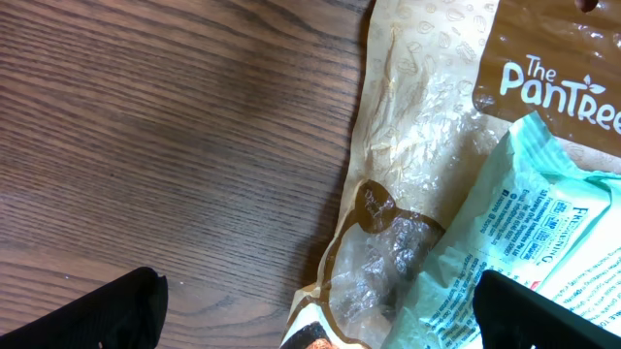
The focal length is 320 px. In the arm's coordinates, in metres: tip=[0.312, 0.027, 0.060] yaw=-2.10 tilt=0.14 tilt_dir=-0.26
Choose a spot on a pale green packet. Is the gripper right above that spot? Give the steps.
Pale green packet: pixel (538, 204)
Where the gripper would land: (315, 198)
Offset right in the image ≈ 0.066 m
Offset up in the image ≈ 0.027 m
Image right, in the arm's axes = (cos(yaw), sin(yaw)) = (cos(-2.10), sin(-2.10)) = (-0.505, -0.863)
Image up, in the arm's axes = (-sin(yaw), cos(yaw)) = (0.863, -0.505)
Move = offset right * image right + offset up * image up = 0.066 * (-0.505, -0.863) + 0.027 * (0.863, -0.505) = (-0.010, -0.071) m
New position = tip + move = (0.312, 0.027) + (-0.010, -0.071) = (0.302, -0.044) m
Distance to move = sqrt((-0.010)^2 + (-0.071)^2) = 0.072 m
Lined up (within 0.02 m)? 0.072 >= 0.02, so no
